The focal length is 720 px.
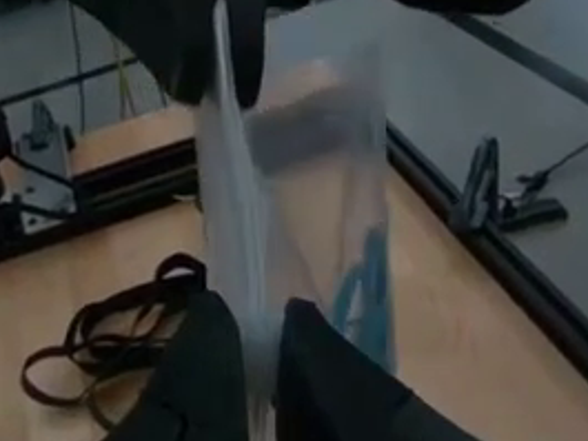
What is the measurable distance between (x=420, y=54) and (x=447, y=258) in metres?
1.913

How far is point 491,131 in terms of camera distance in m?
1.971

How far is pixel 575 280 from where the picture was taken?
1520 mm

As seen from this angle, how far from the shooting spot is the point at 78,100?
2.517 metres

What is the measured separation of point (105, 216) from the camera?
653mm

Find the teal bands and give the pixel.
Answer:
(365, 291)

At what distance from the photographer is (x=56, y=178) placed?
666mm

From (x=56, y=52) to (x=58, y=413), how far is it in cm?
265.9

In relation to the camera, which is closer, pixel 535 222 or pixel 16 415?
pixel 16 415

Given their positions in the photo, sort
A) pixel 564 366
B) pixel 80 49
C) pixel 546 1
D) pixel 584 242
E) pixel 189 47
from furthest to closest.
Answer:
1. pixel 80 49
2. pixel 546 1
3. pixel 584 242
4. pixel 564 366
5. pixel 189 47

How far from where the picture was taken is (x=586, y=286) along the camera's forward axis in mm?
1506

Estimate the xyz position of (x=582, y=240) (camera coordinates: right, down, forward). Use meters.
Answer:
(0.590, 0.041, 1.608)

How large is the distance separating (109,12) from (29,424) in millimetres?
423

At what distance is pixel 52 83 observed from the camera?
2.650 metres

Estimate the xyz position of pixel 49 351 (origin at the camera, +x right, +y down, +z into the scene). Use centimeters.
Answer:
(-17.9, 9.6, 50.5)

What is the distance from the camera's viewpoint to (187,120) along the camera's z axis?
2.553ft

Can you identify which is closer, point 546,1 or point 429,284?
point 429,284

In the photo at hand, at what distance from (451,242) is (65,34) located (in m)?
2.807
